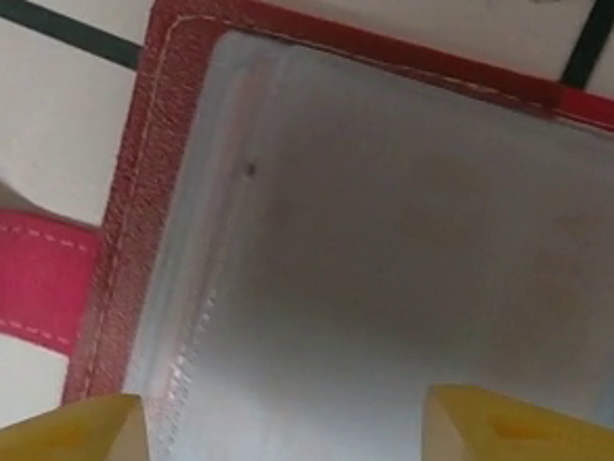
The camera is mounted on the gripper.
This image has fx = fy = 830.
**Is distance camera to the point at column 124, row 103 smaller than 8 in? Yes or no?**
Yes.

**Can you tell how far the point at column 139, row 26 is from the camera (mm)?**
119 mm.

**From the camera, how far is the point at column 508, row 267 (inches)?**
4.8 in.

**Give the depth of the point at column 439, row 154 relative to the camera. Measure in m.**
0.119 m.

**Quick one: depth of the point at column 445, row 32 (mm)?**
114 mm.

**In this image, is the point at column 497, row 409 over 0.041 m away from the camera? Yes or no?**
Yes.

